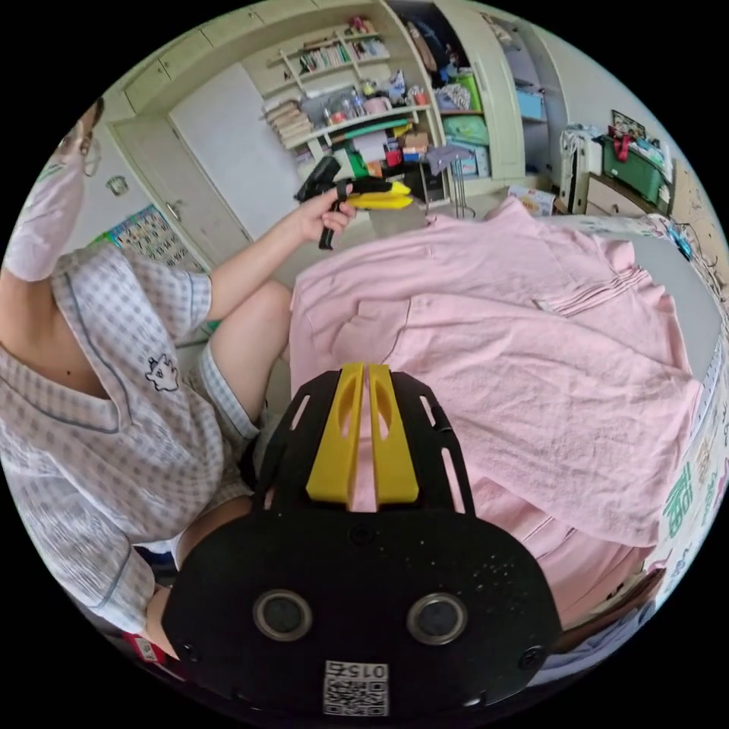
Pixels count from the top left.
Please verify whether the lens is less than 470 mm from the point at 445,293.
Yes

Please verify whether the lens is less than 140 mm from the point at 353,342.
No

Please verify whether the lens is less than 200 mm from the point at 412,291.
No

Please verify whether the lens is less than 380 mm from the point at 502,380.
Yes

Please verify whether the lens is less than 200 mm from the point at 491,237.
No

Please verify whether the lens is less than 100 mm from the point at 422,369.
No

